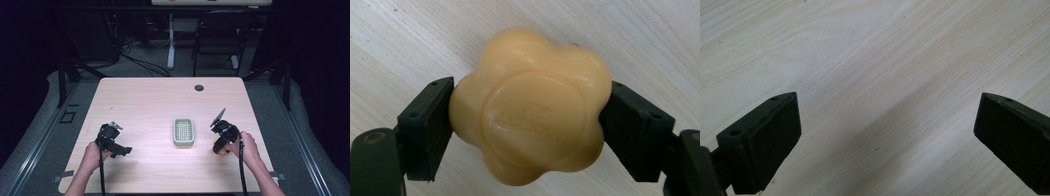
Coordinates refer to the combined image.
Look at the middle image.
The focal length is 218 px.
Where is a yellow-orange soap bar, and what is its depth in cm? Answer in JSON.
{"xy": [532, 105], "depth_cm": 7.3}
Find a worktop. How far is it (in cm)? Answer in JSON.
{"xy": [384, 19], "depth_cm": 13.2}
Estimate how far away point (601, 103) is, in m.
0.080
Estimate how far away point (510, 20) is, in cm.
12.9
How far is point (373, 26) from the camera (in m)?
0.134
